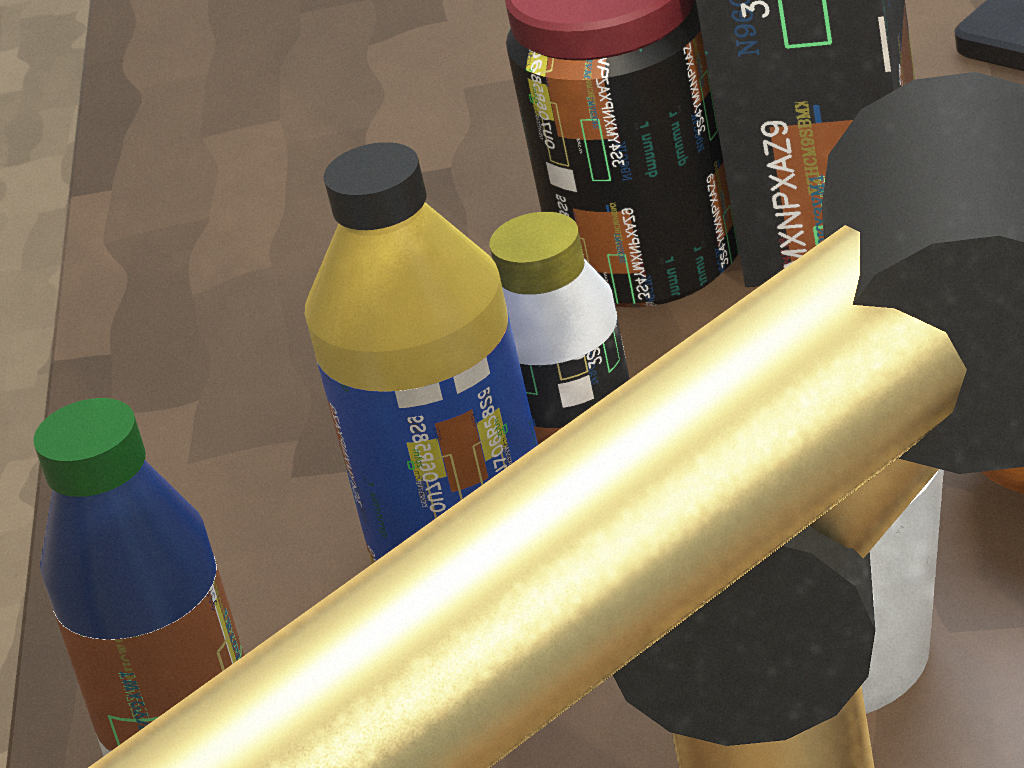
Out of pixel (489, 343) and pixel (322, 408), which one is the farther away?
Answer:
Pixel (322, 408).
please estimate depth for the bottle near (127, 572)
Use mm. No need to be exact.
Answer:
~926 mm.
How far away does pixel (1005, 32) sit from the point where this was shot (mm)? No need to be exact.
Answer:
~1269 mm.
